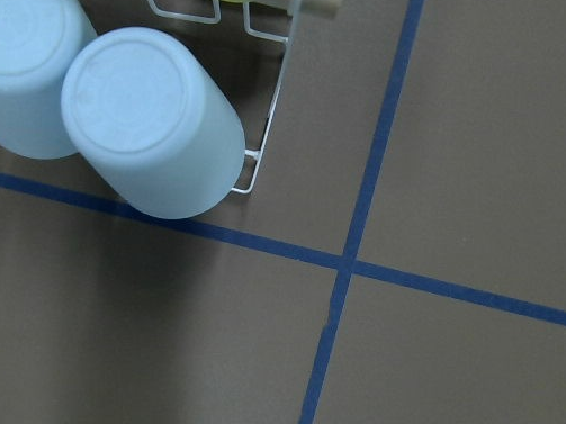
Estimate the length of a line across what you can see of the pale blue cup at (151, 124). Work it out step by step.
True size ~ 5.7 cm
Endpoints: (99, 173), (207, 74)
Size in the image = sqrt((207 - 99)**2 + (173 - 74)**2) = 147 px
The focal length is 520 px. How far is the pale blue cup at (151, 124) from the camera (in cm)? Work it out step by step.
Distance = focal length * true size / size in the image = 520 * 5.7 / 147 = 20.2 cm
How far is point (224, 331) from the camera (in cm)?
36.1
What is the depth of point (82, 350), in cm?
36.4
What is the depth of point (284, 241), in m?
0.357
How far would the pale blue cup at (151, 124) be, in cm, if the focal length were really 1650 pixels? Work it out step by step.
Distance = focal length * true size / size in the image = 1650 * 5.7 / 147 = 64.0 cm
